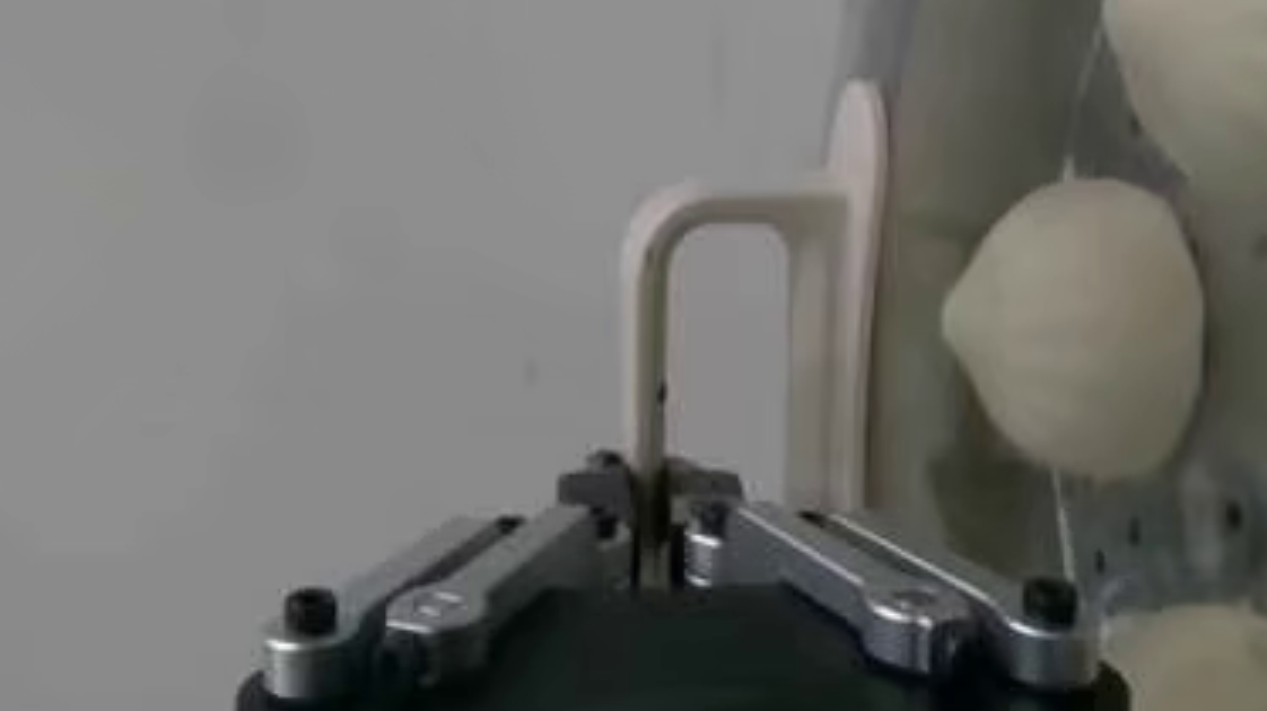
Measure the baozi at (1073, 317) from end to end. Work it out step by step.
Physical size ~ 7.3 cm
Endpoints: (1073, 181), (1073, 472)
Size in pixels = 472 - 181 = 291 px
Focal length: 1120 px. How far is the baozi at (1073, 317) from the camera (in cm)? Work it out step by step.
Distance from the camera = focal length * physical size / size in pixels = 1120 * 7.3 / 291 = 28.1 cm
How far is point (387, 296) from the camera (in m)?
0.528
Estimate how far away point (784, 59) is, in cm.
51.0
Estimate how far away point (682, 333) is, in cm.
53.0
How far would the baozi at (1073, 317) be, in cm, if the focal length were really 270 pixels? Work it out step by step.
Distance from the camera = focal length * physical size / size in pixels = 270 * 7.3 / 291 = 6.8 cm
